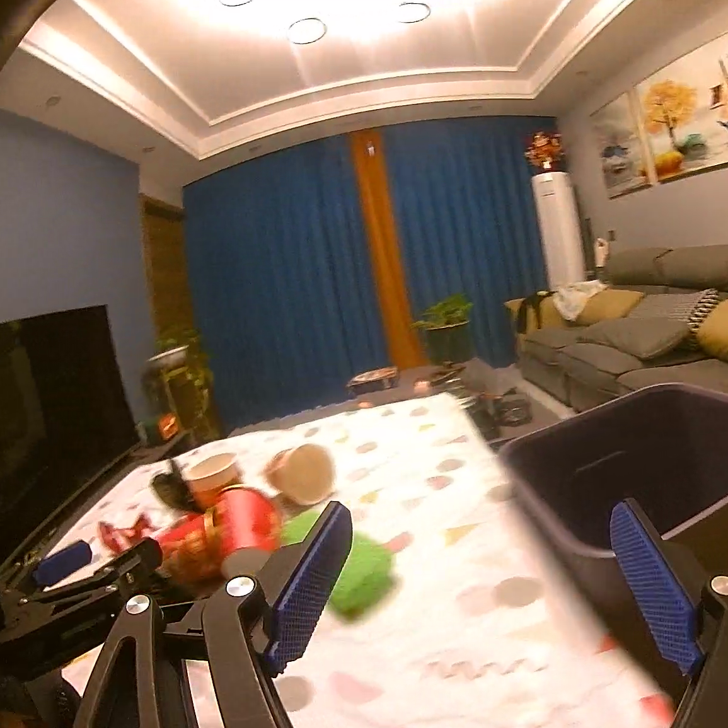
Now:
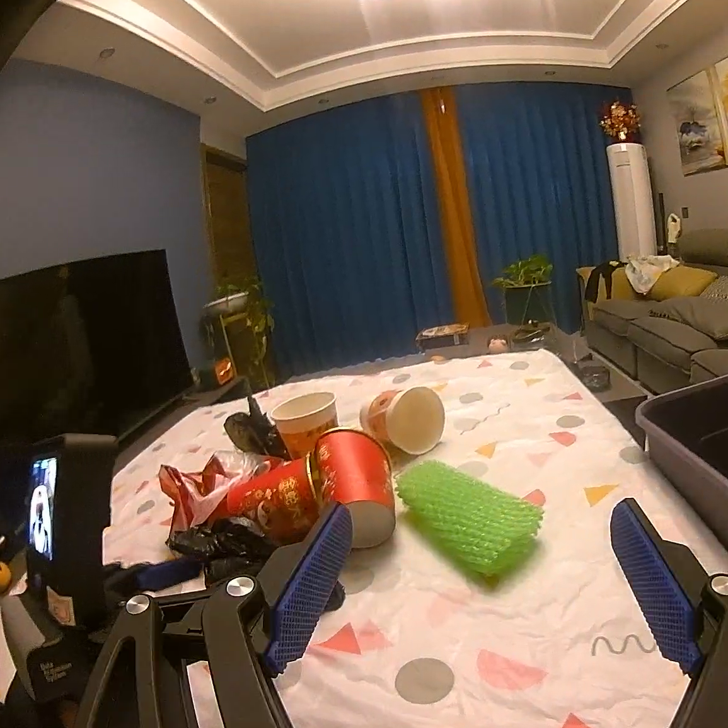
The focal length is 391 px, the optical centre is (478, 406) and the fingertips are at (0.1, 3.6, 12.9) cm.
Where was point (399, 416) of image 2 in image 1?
[292, 472]
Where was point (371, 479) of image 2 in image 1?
[257, 529]
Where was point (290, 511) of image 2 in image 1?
[196, 558]
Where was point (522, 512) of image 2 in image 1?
[380, 554]
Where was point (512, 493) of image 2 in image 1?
[379, 537]
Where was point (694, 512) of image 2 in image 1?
[546, 547]
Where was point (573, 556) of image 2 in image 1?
[423, 591]
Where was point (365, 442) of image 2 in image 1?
[254, 498]
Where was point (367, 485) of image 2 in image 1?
[253, 535]
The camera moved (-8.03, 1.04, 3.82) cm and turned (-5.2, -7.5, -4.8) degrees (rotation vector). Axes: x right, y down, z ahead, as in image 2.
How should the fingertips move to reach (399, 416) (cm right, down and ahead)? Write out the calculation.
Match in image 1: (292, 472)
Lens distortion: too large to triangulate
Estimated depth ≈ 38.4 cm
Right of the camera = (x - centre x) × depth / focal length = (399 - 478) × 38.4 / 391 = -7.8 cm
Down from the camera = (y - centre y) × depth / focal length = (416 - 406) × 38.4 / 391 = 1.0 cm
From the fingertips = (right, down, depth) - fingertips = (-7.8, 1.0, 38.4) - (0.1, 3.6, 12.9) = (-7.9, -2.6, 25.5) cm
Between the fingers? no
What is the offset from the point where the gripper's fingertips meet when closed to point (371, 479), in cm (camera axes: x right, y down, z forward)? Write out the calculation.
Match in image 1: (257, 529)
Lens distortion: too large to triangulate
Estimated depth ≈ 27.5 cm
Right of the camera ≈ -7.9 cm
Down from the camera ≈ 5.3 cm
From the fingertips = (right, down, depth) - fingertips = (-7.9, 5.3, 27.5) - (0.1, 3.6, 12.9) = (-8.0, 1.7, 14.6) cm
Between the fingers? no
